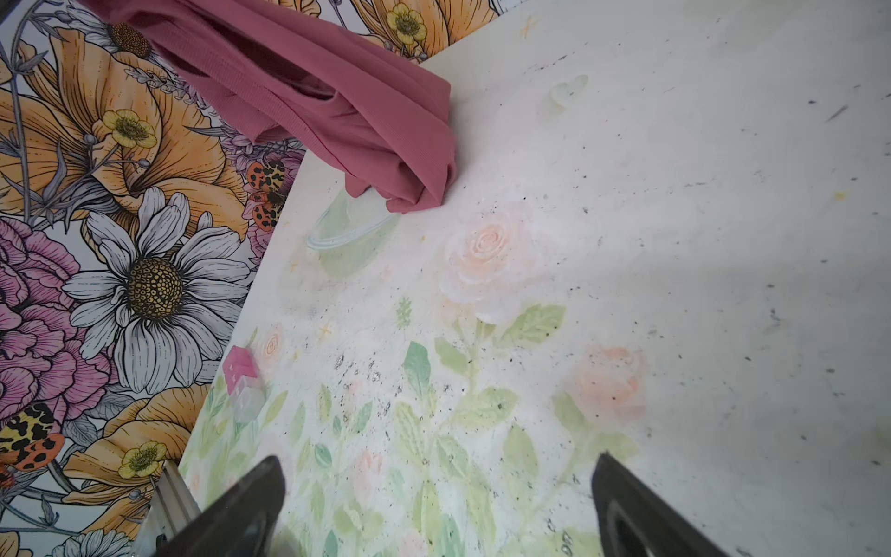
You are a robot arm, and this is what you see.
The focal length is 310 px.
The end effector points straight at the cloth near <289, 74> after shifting thirteen centimetres left and thirteen centimetres up.
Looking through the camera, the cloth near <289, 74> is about twenty-eight centimetres away.
